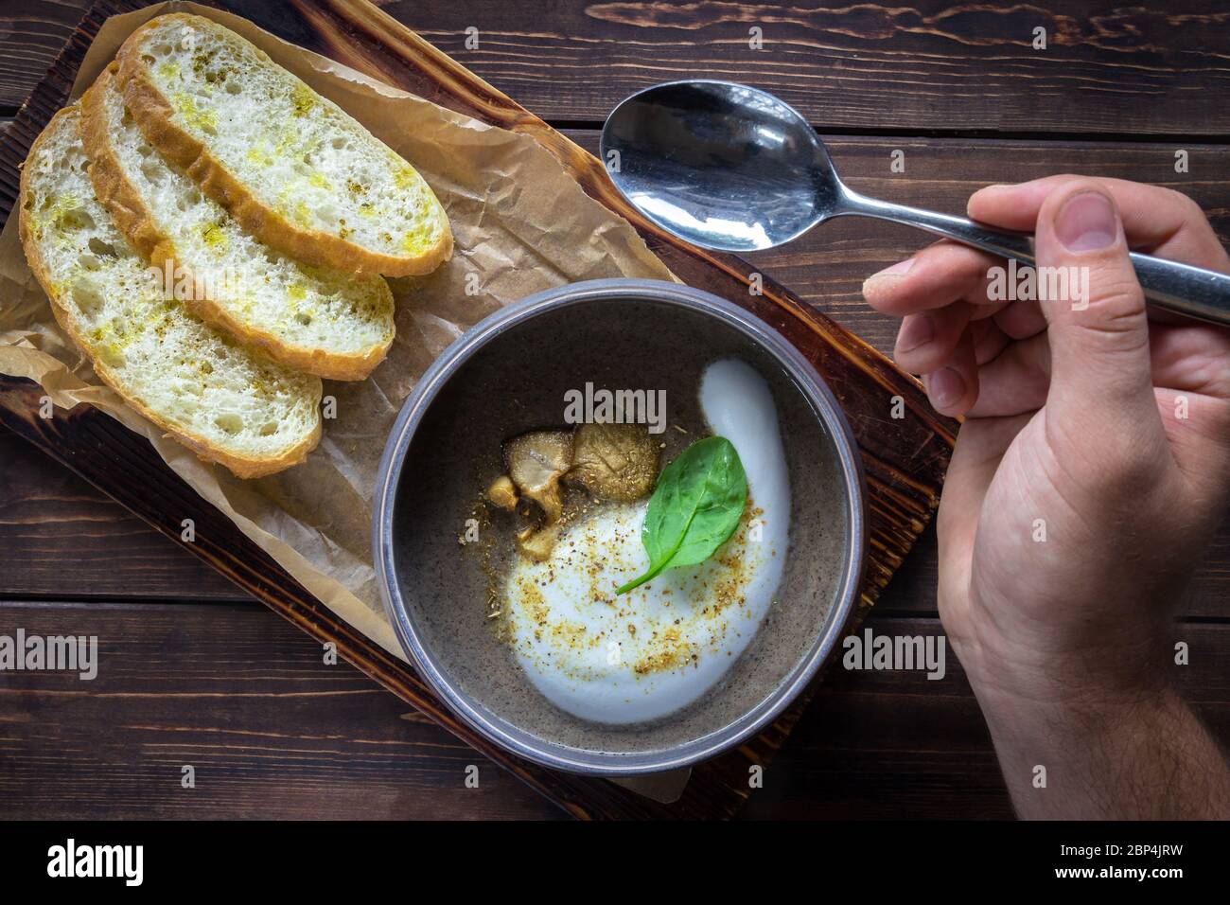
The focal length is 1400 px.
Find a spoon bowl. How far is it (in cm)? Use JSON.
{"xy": [720, 165], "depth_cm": 40.6}
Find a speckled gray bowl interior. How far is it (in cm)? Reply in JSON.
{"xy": [537, 401], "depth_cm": 42.8}
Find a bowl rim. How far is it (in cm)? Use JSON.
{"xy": [504, 725], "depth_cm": 39.5}
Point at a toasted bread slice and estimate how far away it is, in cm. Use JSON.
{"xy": [151, 324], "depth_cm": 42.2}
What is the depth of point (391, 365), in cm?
43.1
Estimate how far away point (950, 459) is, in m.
0.427
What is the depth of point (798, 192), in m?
0.405
